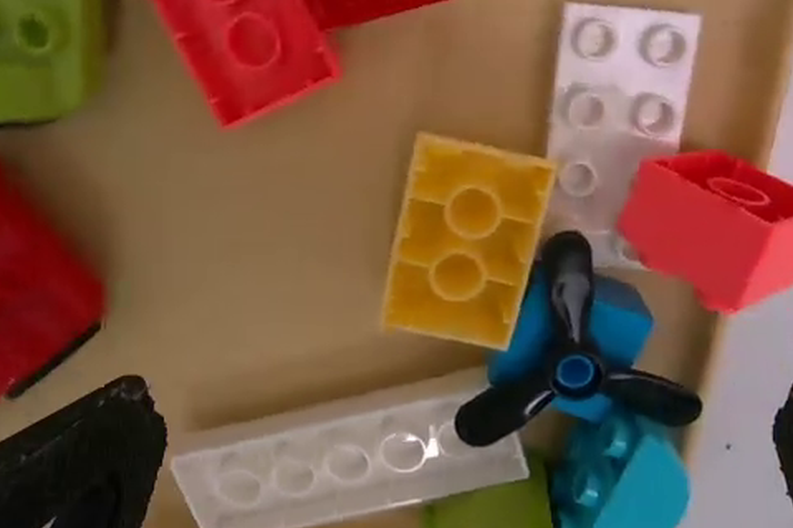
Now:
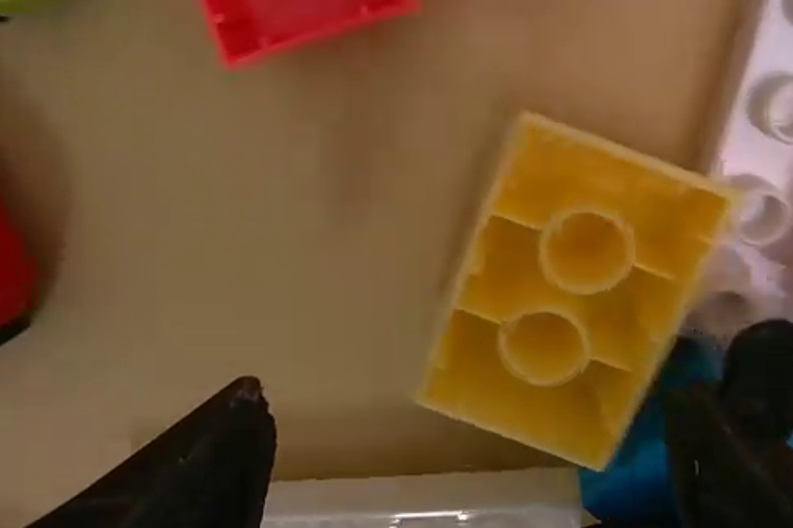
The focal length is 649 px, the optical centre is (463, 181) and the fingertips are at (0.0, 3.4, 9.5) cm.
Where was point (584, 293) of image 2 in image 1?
[476, 238]
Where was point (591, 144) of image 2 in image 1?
[464, 146]
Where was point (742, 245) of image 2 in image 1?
[571, 198]
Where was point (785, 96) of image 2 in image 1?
[579, 101]
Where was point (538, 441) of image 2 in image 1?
[466, 337]
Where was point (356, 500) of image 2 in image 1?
[354, 411]
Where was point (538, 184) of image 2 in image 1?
[437, 176]
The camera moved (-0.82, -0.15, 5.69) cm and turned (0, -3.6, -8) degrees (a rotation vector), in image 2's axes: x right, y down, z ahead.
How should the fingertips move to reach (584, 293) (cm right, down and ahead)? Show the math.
Same point in image 1: (476, 238)
Lens distortion: small
Corrected for the turn = (476, 238) rotated by (0, 3.6, 8) degrees = (509, 242)
Parallax in x = 509 - 584 = -75 px
Pixels from centre = 509 - 463 = 46 px
Depth = (focal length × move right - pixels from centre × move ahead) / parallax = (649 × (-0.82) - 46 × 5.69) / (-75) = (-532.18 - 261.74) / (-75) = -793.92 / (-75) = 10.6 cm
Right of the camera = (x - centre x) × depth / focal length = (584 - 463) × 10.6 / 649 = 2.0 cm
Down from the camera = (y - centre y) × depth / focal length = (293 - 181) × 10.6 / 649 = 1.8 cm
Offset = (right, down, depth) - fingertips = (2.0, 1.8, 10.6) - (0.0, 3.4, 9.5) = (2.0, -1.6, 1.1) cm
If I closed now, would that point be between the fingertips? no
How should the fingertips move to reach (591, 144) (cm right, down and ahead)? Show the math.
Same point in image 1: (464, 146)
Lens distortion: small
Corrected for the turn = (464, 146) rotated by (0, 3.6, 8) degrees = (510, 149)
Parallax in x = 510 - 591 = -81 px
Pixels from centre = 510 - 463 = 47 px
Depth = (focal length × move right - pixels from centre × move ahead) / parallax = (649 × (-0.82) - 47 × 5.69) / (-81) = (-532.18 - 267.43) / (-81) = -799.61 / (-81) = 9.9 cm
Right of the camera = (x - centre x) × depth / focal length = (591 - 463) × 9.9 / 649 = 2.0 cm
Down from the camera = (y - centre y) × depth / focal length = (144 - 181) × 9.9 / 649 = -0.6 cm
Offset = (right, down, depth) - fingertips = (2.0, -0.6, 9.9) - (0.0, 3.4, 9.5) = (2.0, -4.0, 0.4) cm
If I closed now, would that point be between the fingertips? no
